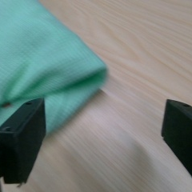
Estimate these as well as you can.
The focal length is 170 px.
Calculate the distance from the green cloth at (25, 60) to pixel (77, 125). Around 6.1 cm
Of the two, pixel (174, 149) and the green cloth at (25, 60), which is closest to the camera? Pixel (174, 149)
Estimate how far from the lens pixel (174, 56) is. Around 17.2 cm
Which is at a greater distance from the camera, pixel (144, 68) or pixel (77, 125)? Pixel (144, 68)
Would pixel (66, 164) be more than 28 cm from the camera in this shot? No
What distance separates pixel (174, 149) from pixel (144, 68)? Around 9.1 cm
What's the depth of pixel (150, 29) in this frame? Around 19.2 cm
